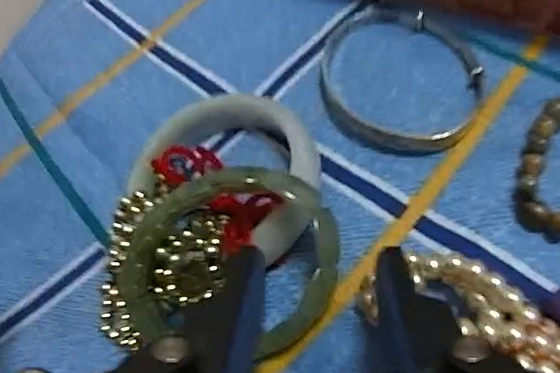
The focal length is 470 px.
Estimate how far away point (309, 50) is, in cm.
20.3
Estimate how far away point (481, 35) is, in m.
0.18
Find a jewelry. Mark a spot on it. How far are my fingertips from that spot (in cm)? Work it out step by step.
Where the fingertips would meet: at (316, 271), depth ≈ 12.9 cm
Jewelry: at (358, 128), depth ≈ 17.0 cm
Ahead = object depth - fingertip depth = 17.0 - 12.9 = 4.1 cm
Right of the fingertips ≈ 1.6 cm
Down from the fingertips ≈ -4.1 cm
Straight-line distance = sqrt(ahead^2 + right^2 + down^2) = sqrt(4.1^2 + 1.6^2 + (-4.1)^2) = 6.0 cm
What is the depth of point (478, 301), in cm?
11.5
